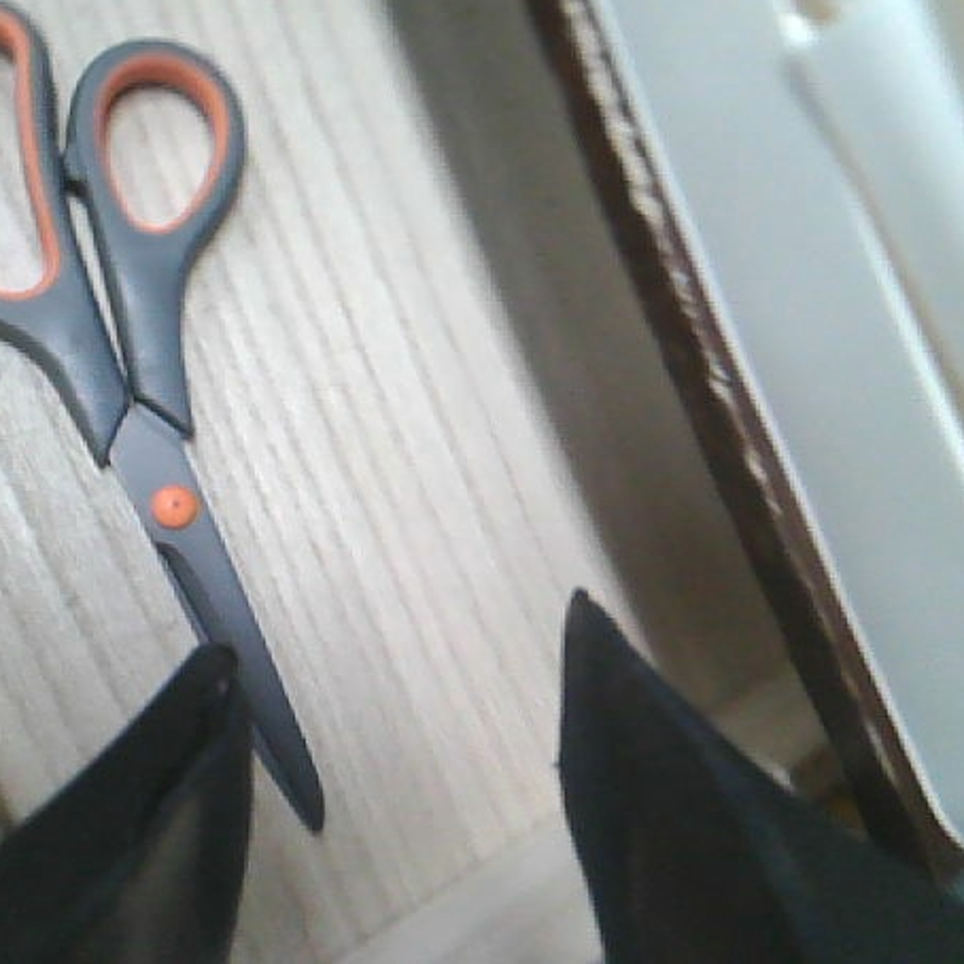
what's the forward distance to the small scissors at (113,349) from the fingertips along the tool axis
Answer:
About 125 mm.
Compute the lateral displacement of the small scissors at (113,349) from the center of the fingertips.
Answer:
Left: 66 mm.
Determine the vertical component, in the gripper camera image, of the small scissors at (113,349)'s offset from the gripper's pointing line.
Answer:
Up: 6 mm.
